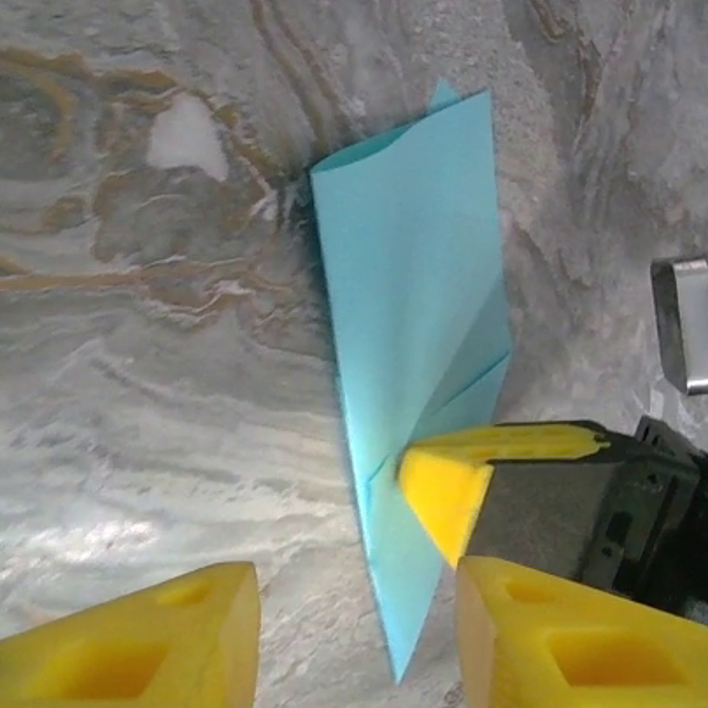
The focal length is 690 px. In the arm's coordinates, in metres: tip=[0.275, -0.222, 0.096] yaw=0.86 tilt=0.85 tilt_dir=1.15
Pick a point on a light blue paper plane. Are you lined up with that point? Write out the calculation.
Light blue paper plane: at (407, 200)
Going straight down, the gripper lands at: (70, 442)
Offset right in the image ≈ 0.110 m
Offset up in the image ≈ 0.049 m
Image right, in the arm's axes = (cos(yaw), sin(yaw)) = (cos(0.86), sin(0.86)) = (0.652, 0.758)
Image up, in the arm's axes = (-sin(yaw), cos(yaw)) = (-0.758, 0.652)
Move = offset right × image right + offset up × image up = 0.110 × (0.652, 0.758) + 0.049 × (-0.758, 0.652) = (0.035, 0.115) m
Target = tip + move = (0.275, -0.222) + (0.035, 0.115) = (0.310, -0.107) m
Distance to move = √(0.035² + 0.115²) = 0.120 m
Lined up (within 0.02 m)? 0.120 ≥ 0.02, so no
